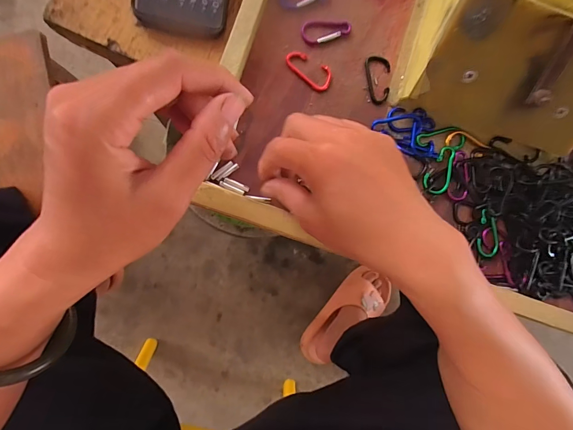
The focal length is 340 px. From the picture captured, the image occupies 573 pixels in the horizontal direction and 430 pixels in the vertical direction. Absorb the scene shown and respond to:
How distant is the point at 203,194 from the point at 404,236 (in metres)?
0.15

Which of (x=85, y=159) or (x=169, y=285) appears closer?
(x=85, y=159)

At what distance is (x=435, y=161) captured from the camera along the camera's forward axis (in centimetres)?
31.1

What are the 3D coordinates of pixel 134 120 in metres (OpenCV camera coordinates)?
(-0.064, -0.040, 0.144)

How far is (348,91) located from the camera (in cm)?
30.6

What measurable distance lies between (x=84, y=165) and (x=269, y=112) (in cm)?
18.4

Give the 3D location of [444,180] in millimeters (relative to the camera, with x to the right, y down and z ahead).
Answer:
(141, -30, 306)

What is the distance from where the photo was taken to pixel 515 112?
0.29 meters

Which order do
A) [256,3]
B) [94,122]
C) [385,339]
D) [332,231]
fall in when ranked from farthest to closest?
[385,339]
[256,3]
[332,231]
[94,122]

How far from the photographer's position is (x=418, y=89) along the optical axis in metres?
0.28

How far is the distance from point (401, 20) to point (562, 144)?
178 mm

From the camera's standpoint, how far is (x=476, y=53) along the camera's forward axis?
0.860 ft

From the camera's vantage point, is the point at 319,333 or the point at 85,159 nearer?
the point at 85,159

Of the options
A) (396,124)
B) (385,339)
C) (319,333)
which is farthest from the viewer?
(319,333)

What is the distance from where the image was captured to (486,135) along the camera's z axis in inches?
12.29

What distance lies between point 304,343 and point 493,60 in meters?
0.65

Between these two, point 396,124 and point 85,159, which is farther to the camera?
point 396,124

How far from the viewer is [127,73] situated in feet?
0.46

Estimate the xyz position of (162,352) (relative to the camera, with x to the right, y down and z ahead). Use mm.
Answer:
(-273, 302, 757)

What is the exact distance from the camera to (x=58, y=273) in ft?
0.54

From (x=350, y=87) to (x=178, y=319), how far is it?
2.135 ft

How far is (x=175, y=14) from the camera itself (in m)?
0.30

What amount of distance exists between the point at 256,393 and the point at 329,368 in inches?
6.98
